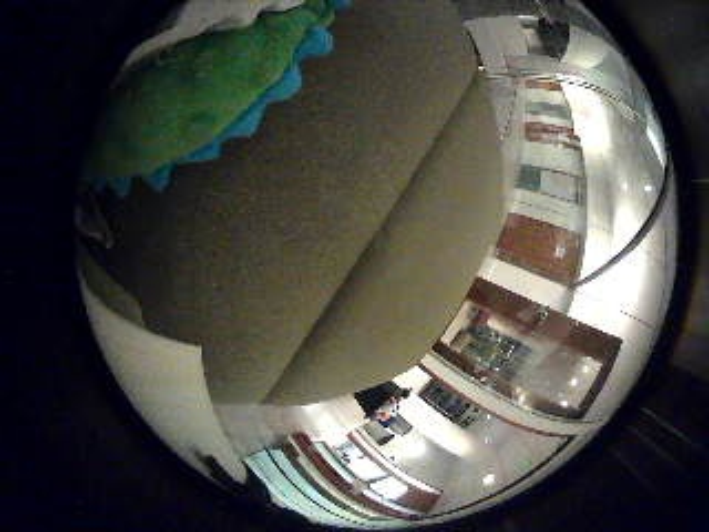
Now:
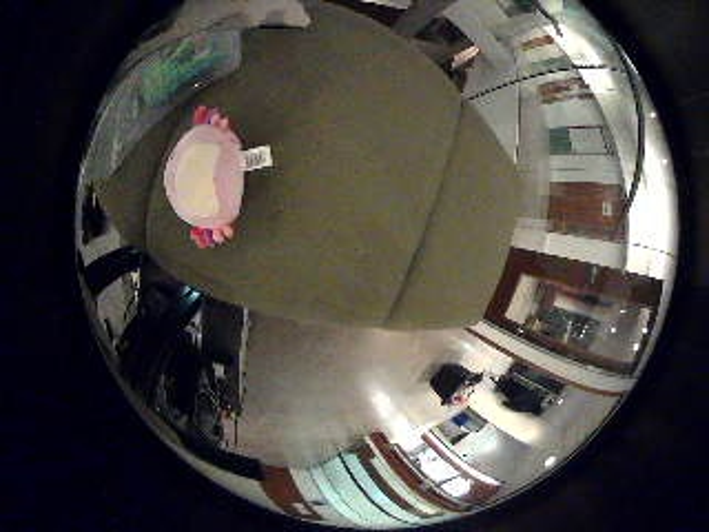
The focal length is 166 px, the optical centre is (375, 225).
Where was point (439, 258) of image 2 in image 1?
[372, 323]
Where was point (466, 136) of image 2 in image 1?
[474, 113]
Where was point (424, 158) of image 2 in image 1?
[391, 96]
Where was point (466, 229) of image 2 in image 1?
[432, 269]
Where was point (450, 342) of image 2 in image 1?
hidden
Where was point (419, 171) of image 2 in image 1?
[368, 120]
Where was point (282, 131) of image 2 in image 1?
out of view
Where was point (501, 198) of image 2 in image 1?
[484, 224]
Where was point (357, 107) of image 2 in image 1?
out of view
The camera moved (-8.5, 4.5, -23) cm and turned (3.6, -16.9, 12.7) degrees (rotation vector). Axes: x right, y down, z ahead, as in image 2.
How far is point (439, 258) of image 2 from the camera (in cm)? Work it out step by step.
In image 1: (372, 323)
Lens distortion: too large to triangulate
Depth by eye: about 40.4 cm
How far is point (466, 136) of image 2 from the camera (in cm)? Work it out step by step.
In image 1: (474, 113)
Lens distortion: too large to triangulate
Depth by eye: about 40.8 cm
